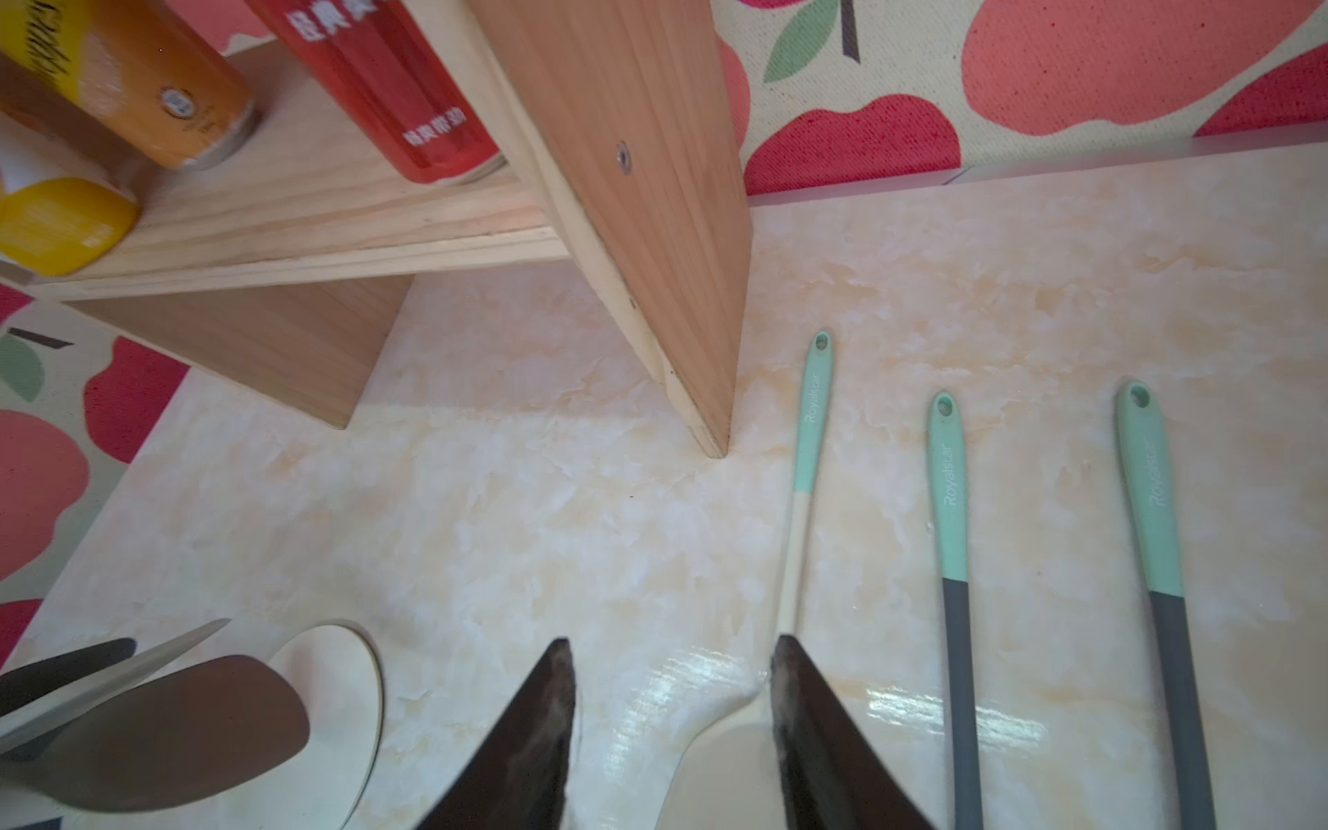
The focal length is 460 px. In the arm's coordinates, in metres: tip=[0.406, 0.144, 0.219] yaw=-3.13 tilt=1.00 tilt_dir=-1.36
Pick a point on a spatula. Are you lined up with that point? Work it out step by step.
Spatula: pixel (726, 776)
Where the gripper would land if lowered straight down: (771, 673)
Offset right in the image ~ -0.029 m
Offset up in the image ~ -0.046 m
Image right, in the arm's axes = (cos(yaw), sin(yaw)) = (cos(-3.13), sin(-3.13)) = (-1.000, -0.012)
Image up, in the arm's axes = (-sin(yaw), cos(yaw)) = (0.012, -1.000)
Move = offset right * image right + offset up * image up = -0.029 * (-1.000, -0.012) + (-0.046) * (0.012, -1.000) = (0.028, 0.046) m
Goal = tip + move = (0.406, 0.144) + (0.028, 0.046) = (0.434, 0.190) m
Length of the move = sqrt(0.028**2 + 0.046**2) = 0.054 m
Lined up (within 0.02 m)? 0.054 >= 0.02, so no
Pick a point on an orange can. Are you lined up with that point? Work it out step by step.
Orange can: pixel (205, 119)
Where the gripper would land if lowered straight down: (771, 673)
Offset right in the image ~ -0.253 m
Offset up in the image ~ 0.238 m
Image right, in the arm's axes = (cos(yaw), sin(yaw)) = (cos(-3.13), sin(-3.13)) = (-1.000, -0.012)
Image up, in the arm's axes = (-sin(yaw), cos(yaw)) = (0.012, -1.000)
Move = offset right * image right + offset up * image up = -0.253 * (-1.000, -0.012) + 0.238 * (0.012, -1.000) = (0.256, -0.235) m
Goal = tip + move = (0.406, 0.144) + (0.256, -0.235) = (0.662, -0.091) m
Length of the move = sqrt(0.256**2 + (-0.235)**2) = 0.348 m
Lined up (within 0.02 m)? 0.348 >= 0.02, so no
